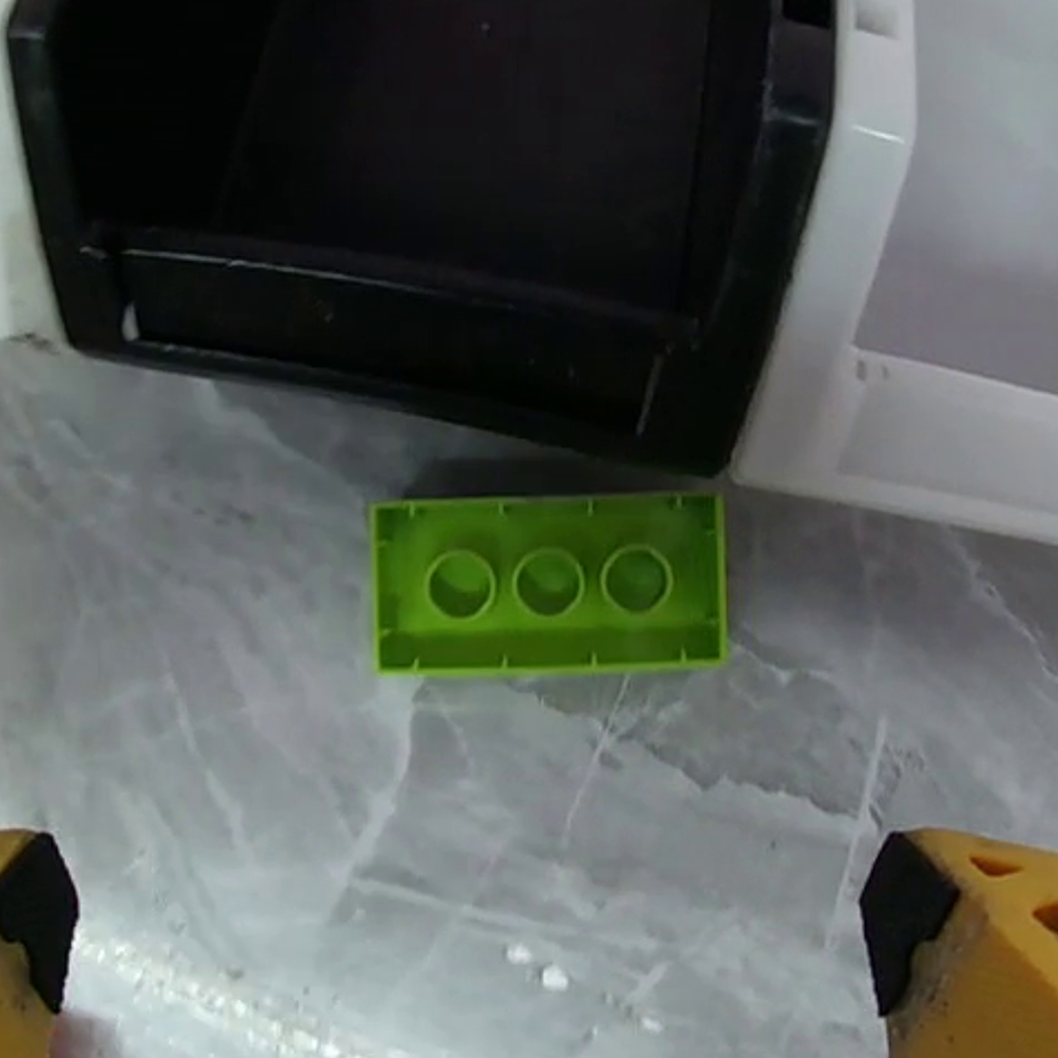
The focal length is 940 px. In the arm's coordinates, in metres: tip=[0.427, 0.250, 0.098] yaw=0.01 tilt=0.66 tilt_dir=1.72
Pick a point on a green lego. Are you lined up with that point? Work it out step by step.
Green lego: at (549, 584)
Spot straight below the gripper: (518, 767)
Error right in the picture ≈ 0.006 m
Error up in the picture ≈ 0.036 m
Picture right, in the arm's axes = (cos(yaw), sin(yaw)) = (cos(0.01), sin(0.01)) = (1.000, 0.010)
Picture up, in the arm's axes = (-sin(yaw), cos(yaw)) = (-0.010, 1.000)
Move = error right × picture right + error up × picture up = 0.006 × (1.000, 0.010) + 0.036 × (-0.010, 1.000) = (0.006, 0.036) m
New position = tip + move = (0.427, 0.250) + (0.006, 0.036) = (0.433, 0.286) m
Length of the move = √(0.006² + 0.036²) = 0.036 m
Lined up (within 0.02 m)? 0.036 ≥ 0.02, so no
